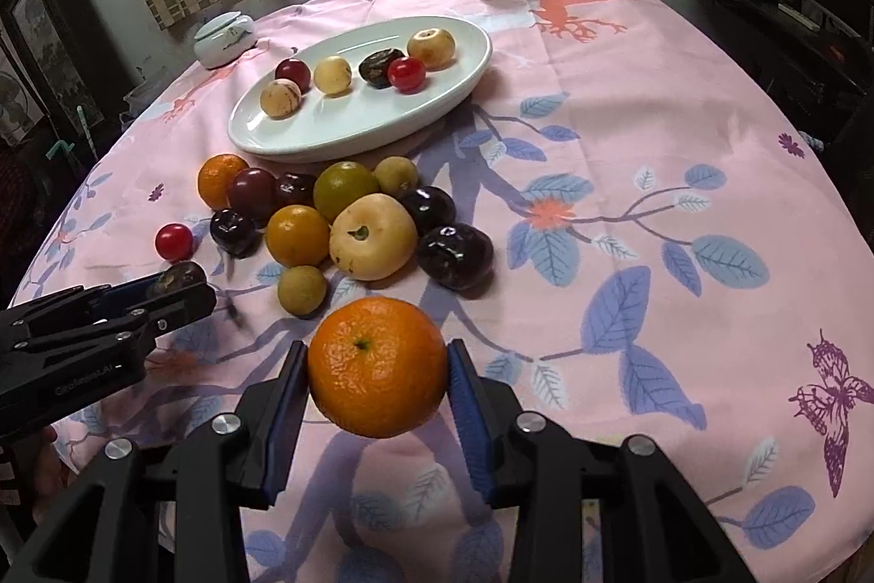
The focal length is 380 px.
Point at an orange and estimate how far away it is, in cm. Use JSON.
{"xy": [376, 354], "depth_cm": 10.3}
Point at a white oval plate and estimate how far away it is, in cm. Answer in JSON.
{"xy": [355, 109], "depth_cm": 32.2}
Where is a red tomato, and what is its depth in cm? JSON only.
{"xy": [408, 73], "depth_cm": 29.8}
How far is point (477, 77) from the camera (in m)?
0.254
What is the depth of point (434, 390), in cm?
10.2
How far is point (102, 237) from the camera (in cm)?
36.0
